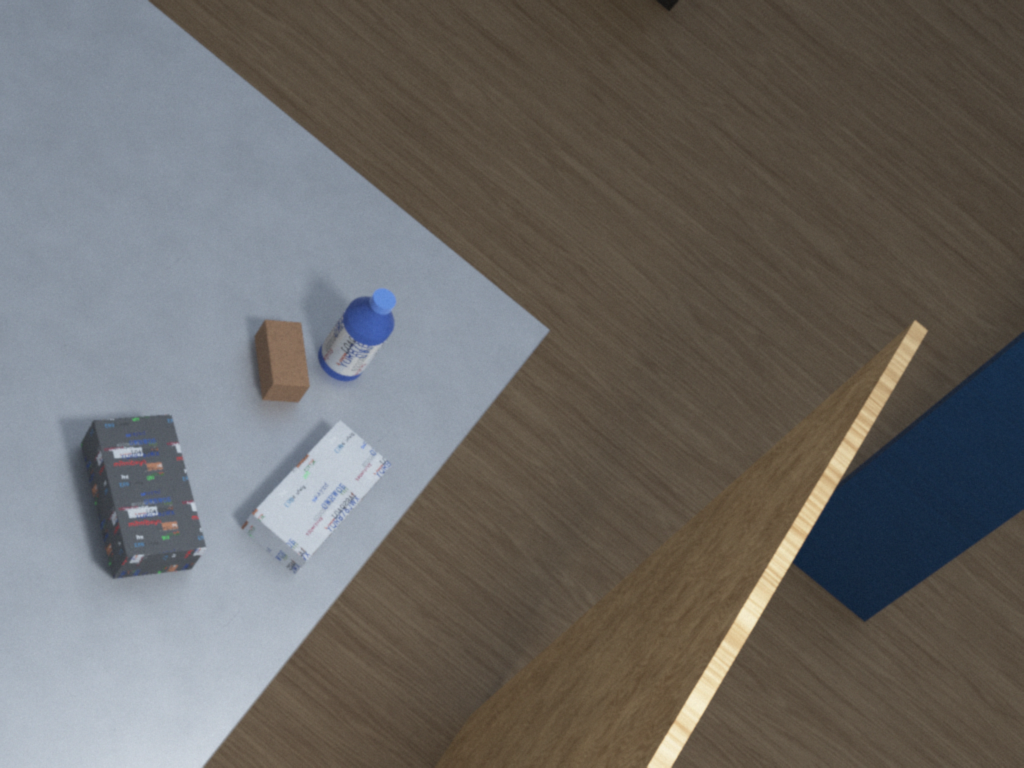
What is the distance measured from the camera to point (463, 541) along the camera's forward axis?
3663 mm

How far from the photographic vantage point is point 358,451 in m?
2.477

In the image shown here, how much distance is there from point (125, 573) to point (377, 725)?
118.7cm

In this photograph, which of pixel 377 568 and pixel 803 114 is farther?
pixel 803 114

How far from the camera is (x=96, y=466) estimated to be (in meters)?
2.322

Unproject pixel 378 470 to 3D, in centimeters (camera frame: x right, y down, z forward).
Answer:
(-16.5, 10.7, 247.6)

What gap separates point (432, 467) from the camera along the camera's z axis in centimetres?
256.5

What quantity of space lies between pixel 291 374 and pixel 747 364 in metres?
1.858

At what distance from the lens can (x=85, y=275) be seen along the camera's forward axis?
8.154 feet

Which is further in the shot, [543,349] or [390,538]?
[543,349]

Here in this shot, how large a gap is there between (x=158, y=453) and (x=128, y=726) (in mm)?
320

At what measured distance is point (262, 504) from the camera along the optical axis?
7.816 feet

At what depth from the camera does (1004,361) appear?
338.3 centimetres

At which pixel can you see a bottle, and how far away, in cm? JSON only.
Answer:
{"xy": [358, 335], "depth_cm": 248.7}

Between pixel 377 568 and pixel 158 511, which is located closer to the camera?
pixel 158 511

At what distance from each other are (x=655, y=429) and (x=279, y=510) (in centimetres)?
169.8

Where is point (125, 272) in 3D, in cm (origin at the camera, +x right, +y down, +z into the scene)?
(-48.5, -14.0, 251.3)

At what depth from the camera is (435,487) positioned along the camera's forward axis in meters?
3.696
